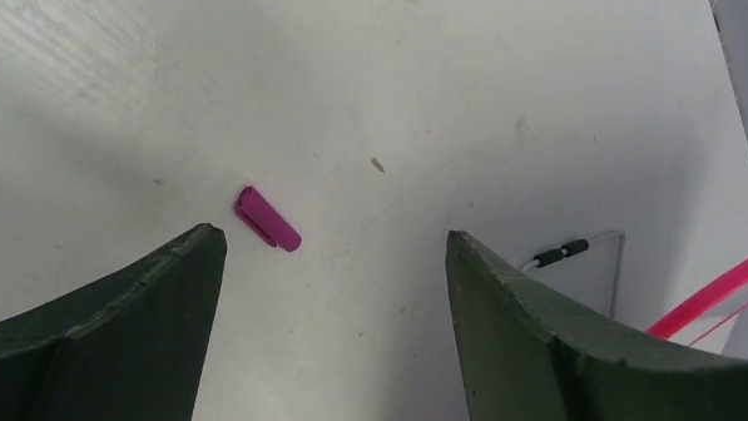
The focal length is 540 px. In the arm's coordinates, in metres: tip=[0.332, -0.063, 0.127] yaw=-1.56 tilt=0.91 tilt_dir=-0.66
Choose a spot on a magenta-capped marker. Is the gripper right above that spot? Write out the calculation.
Magenta-capped marker: at (254, 211)
Spot straight below the gripper: (179, 170)
Gap right in the image ≈ 0.033 m
Gap up in the image ≈ -0.023 m
Image right, in the arm's axes = (cos(yaw), sin(yaw)) = (cos(-1.56), sin(-1.56)) = (0.011, -1.000)
Image up, in the arm's axes = (-sin(yaw), cos(yaw)) = (1.000, 0.011)
Move = gap right · image right + gap up · image up = 0.033 · (0.011, -1.000) + (-0.023) · (1.000, 0.011) = (-0.023, -0.033) m
Target = tip + move = (0.332, -0.063) + (-0.023, -0.033) = (0.309, -0.096) m
Distance to move = √((-0.023)² + (-0.033)²) = 0.040 m
Lined up (within 0.02 m)? 0.040 ≥ 0.02, so no
